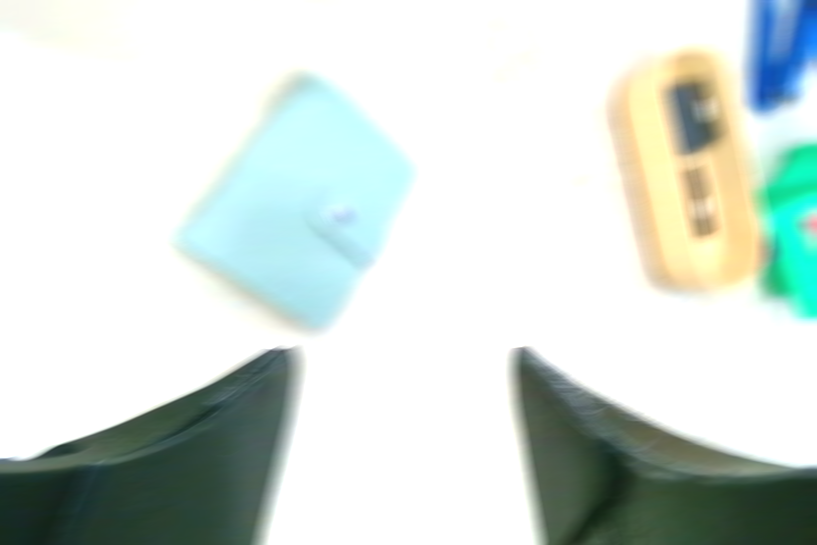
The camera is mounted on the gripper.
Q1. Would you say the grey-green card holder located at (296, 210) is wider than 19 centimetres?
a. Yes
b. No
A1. b. No

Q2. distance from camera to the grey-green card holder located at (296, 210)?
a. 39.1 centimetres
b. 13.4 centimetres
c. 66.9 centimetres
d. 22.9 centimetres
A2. d. 22.9 centimetres

